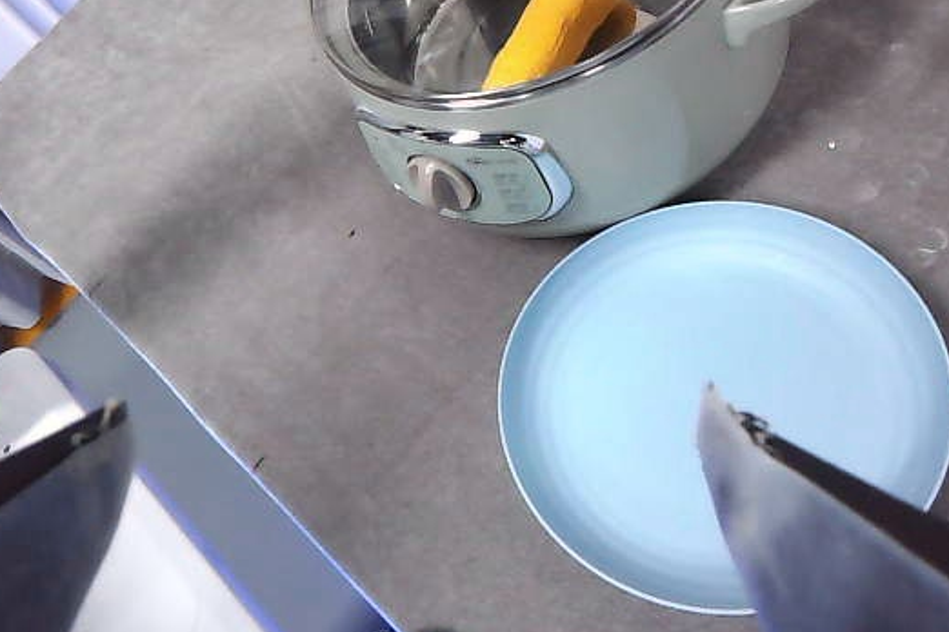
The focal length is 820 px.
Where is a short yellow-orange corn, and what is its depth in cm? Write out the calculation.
Position in the image: (559, 11)
Edges: (529, 2), (588, 44)
Size in the image = sqrt((588 - 529)^2 + (44 - 2)^2) = 72 px
True size: about 4.1 cm
Depth = focal length * true size / size in the image = 820 * 4.1 / 72 = 46.7 cm
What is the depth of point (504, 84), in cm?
44.9
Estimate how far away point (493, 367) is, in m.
0.46
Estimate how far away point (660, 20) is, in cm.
35.6
